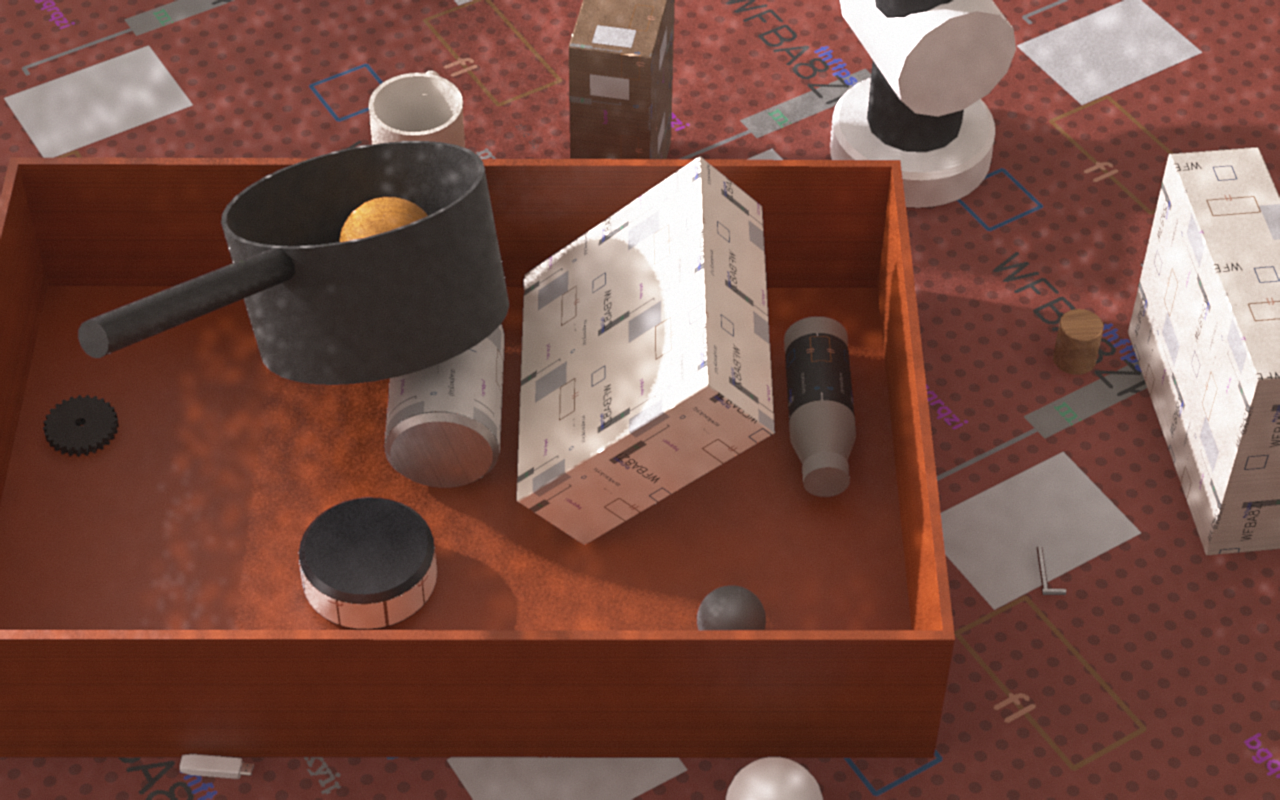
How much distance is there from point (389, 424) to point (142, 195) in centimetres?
25.2

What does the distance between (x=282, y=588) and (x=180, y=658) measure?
164 millimetres

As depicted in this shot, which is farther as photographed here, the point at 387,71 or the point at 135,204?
the point at 387,71

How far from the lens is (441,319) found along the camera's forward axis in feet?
5.00

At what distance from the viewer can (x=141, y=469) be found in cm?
162.1

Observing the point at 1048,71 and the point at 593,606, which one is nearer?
the point at 593,606

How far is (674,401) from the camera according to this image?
4.862 ft

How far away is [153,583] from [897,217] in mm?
538

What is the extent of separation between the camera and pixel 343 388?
167.1 centimetres

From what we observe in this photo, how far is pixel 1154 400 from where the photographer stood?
1668mm

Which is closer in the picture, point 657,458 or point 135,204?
point 657,458

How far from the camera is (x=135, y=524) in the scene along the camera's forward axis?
1.59 metres

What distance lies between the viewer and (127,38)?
191.8 cm

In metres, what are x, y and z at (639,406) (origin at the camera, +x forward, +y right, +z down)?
(1.505, 0.000, 0.004)

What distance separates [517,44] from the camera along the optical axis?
6.293 ft

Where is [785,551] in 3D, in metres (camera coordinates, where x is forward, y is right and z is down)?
(1.580, 0.094, 0.098)

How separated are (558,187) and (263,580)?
1.099 feet
